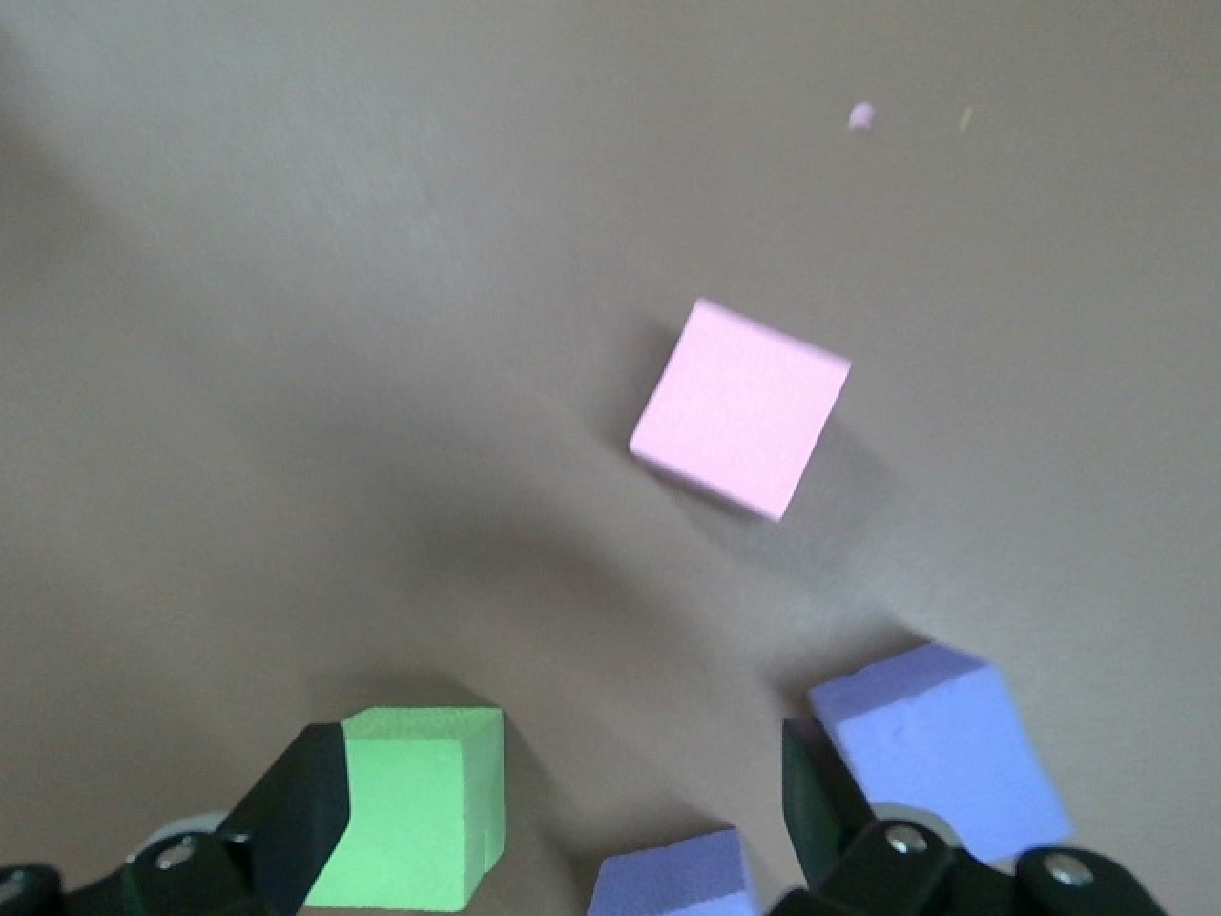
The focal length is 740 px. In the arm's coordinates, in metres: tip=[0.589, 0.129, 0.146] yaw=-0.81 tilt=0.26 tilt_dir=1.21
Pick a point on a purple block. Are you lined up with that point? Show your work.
Purple block: pixel (697, 876)
Going straight down, the gripper lands at: (629, 643)
Error right in the image ≈ 0.027 m
Error up in the image ≈ -0.080 m
Image right, in the arm's axes = (cos(yaw), sin(yaw)) = (cos(-0.81), sin(-0.81)) = (0.689, -0.724)
Image up, in the arm's axes = (-sin(yaw), cos(yaw)) = (0.724, 0.689)
Move = error right × image right + error up × image up = 0.027 × (0.689, -0.724) + (-0.080) × (0.724, 0.689) = (-0.039, -0.075) m
Goal = tip + move = (0.589, 0.129) + (-0.039, -0.075) = (0.550, 0.054) m
Distance to move = √((-0.039)² + (-0.075)²) = 0.085 m
Lined up (within 0.02 m)? 0.085 ≥ 0.02, so no
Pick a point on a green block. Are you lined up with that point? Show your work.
Green block: pixel (422, 840)
Going straight down, the gripper lands at: (629, 643)
Error right in the image ≈ -0.069 m
Error up in the image ≈ -0.063 m
Image right, in the arm's axes = (cos(yaw), sin(yaw)) = (cos(-0.81), sin(-0.81)) = (0.689, -0.724)
Image up, in the arm's axes = (-sin(yaw), cos(yaw)) = (0.724, 0.689)
Move = error right × image right + error up × image up = -0.069 × (0.689, -0.724) + (-0.063) × (0.724, 0.689) = (-0.093, 0.007) m
Goal = tip + move = (0.589, 0.129) + (-0.093, 0.007) = (0.496, 0.136) m
Distance to move = √((-0.093)² + 0.007²) = 0.093 m
Lined up (within 0.02 m)? 0.093 ≥ 0.02, so no
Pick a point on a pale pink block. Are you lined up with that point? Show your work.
Pale pink block: pixel (745, 399)
Going straight down, the gripper lands at: (629, 643)
Error right in the image ≈ 0.049 m
Error up in the image ≈ 0.092 m
Image right, in the arm's axes = (cos(yaw), sin(yaw)) = (cos(-0.81), sin(-0.81)) = (0.689, -0.724)
Image up, in the arm's axes = (-sin(yaw), cos(yaw)) = (0.724, 0.689)
Move = error right × image right + error up × image up = 0.049 × (0.689, -0.724) + 0.092 × (0.724, 0.689) = (0.100, 0.028) m
Goal = tip + move = (0.589, 0.129) + (0.100, 0.028) = (0.689, 0.157) m
Distance to move = √(0.100² + 0.028²) = 0.104 m
Lined up (within 0.02 m)? 0.104 ≥ 0.02, so no
